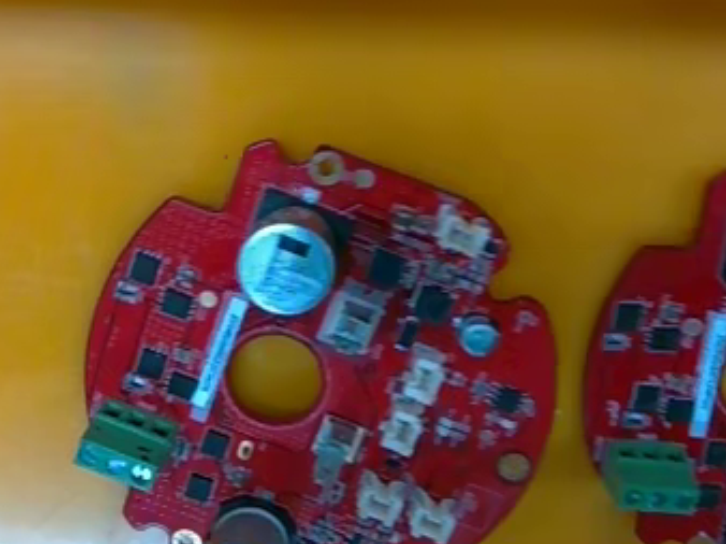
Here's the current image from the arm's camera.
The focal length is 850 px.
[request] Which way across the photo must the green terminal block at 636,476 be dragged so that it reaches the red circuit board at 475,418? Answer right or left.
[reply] left
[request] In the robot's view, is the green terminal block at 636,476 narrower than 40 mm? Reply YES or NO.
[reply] YES
